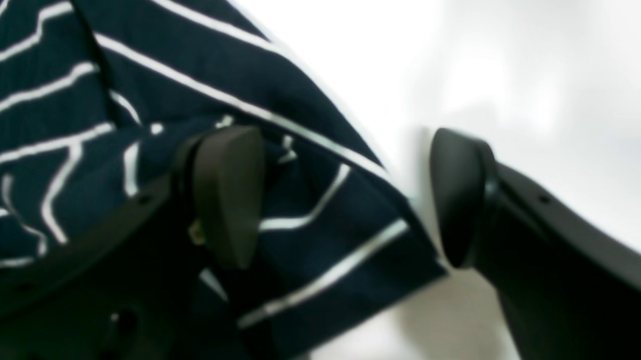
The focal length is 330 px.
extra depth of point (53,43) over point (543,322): 9.2 cm
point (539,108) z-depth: 10.1 cm
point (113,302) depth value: 6.4 cm
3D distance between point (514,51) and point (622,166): 4.8 cm
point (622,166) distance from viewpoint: 9.4 cm
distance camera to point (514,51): 10.2 cm
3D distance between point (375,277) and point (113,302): 6.7 cm
